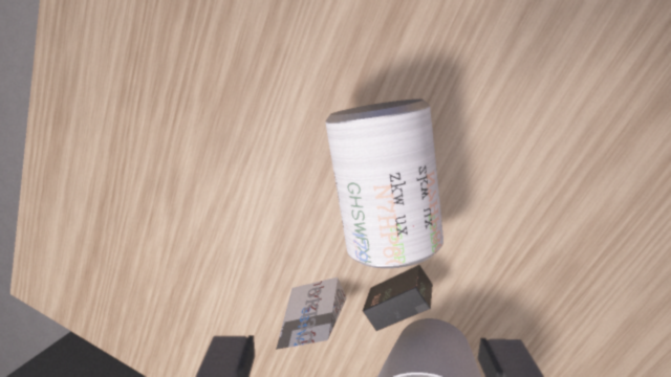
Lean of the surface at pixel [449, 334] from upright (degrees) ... 11 deg
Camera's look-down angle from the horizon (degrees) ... 67 deg
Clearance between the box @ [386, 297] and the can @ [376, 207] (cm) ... 3.2 cm
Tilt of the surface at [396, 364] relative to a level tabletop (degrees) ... 83 deg
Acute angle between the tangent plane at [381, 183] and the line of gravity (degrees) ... 85 deg
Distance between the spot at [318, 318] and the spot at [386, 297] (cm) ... 6.4 cm
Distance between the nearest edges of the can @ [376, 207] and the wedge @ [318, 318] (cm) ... 5.9 cm
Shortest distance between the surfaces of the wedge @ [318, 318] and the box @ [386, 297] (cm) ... 2.7 cm
